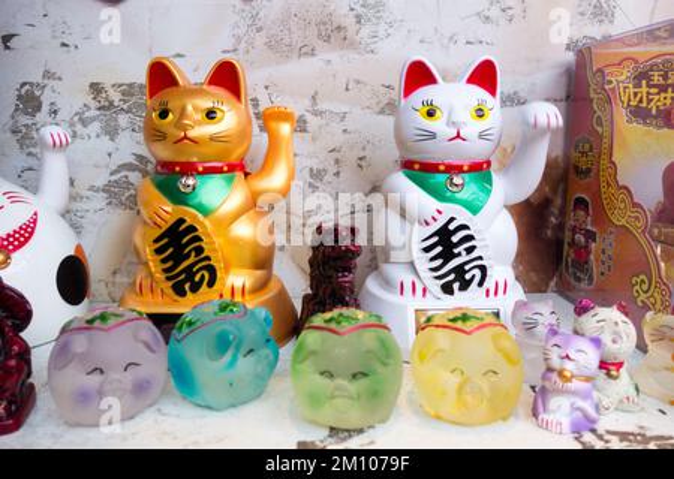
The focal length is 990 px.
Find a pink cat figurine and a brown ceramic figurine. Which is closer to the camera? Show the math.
Pink cat figurine: at (568, 383), depth ≈ 44.3 cm
Brown ceramic figurine: at (331, 271), depth ≈ 52.0 cm
Compare the depths: 44.3 < 52.0
Closer to the camera: pink cat figurine
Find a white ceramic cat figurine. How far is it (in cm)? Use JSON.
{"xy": [453, 198], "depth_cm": 53.0}
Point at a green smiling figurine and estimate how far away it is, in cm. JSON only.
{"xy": [346, 370], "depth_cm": 43.9}
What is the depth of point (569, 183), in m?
0.626
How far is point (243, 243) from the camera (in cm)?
53.1
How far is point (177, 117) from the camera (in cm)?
51.7
